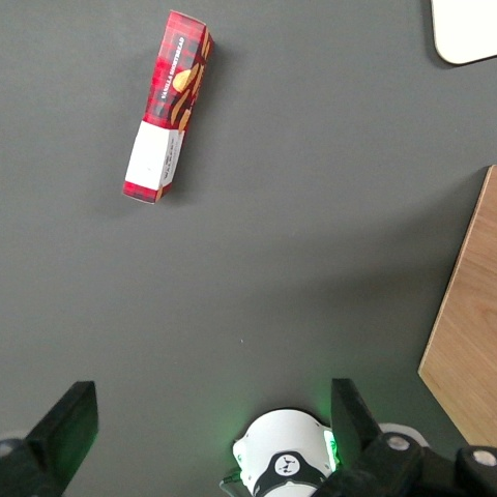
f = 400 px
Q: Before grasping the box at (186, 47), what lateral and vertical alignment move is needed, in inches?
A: 1.8 inches left and 9.1 inches up
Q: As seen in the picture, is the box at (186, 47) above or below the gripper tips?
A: above
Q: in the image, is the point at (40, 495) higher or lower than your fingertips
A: lower
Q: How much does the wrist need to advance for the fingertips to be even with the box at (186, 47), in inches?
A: 12.5 inches
